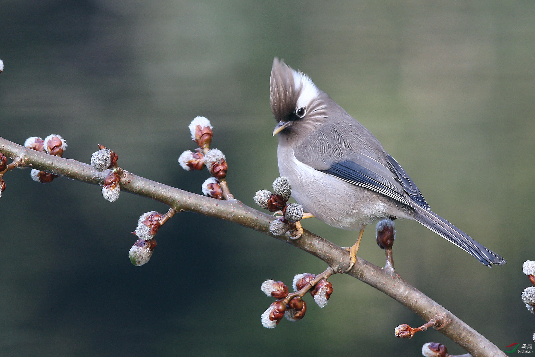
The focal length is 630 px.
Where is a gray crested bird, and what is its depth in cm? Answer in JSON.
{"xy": [347, 166], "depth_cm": 37.5}
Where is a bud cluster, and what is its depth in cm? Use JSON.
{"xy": [206, 159], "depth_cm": 31.9}
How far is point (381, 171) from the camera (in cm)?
37.4
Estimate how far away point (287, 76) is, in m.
0.375
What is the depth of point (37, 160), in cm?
29.4
